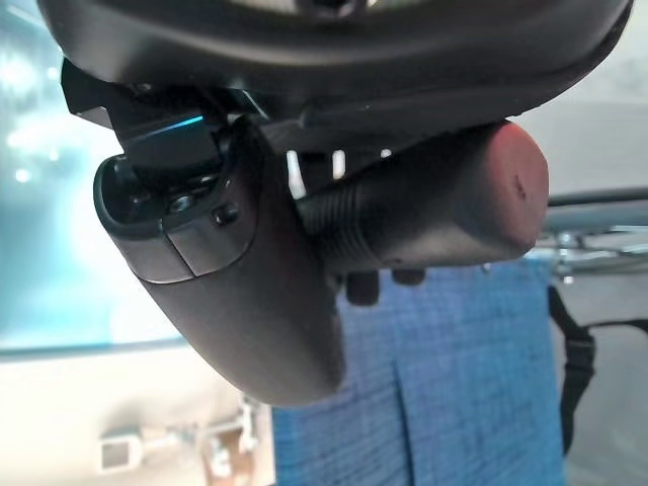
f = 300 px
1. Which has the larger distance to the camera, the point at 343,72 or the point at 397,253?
the point at 397,253
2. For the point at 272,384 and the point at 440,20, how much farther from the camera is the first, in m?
0.041 m
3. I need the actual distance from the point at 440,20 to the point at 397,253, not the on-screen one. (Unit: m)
0.045 m
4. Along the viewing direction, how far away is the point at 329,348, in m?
0.081 m
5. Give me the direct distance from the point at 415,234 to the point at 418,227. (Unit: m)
0.002 m
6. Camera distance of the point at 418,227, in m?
0.066 m
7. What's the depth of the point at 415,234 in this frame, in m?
0.067 m
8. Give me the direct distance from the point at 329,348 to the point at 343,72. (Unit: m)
0.063 m
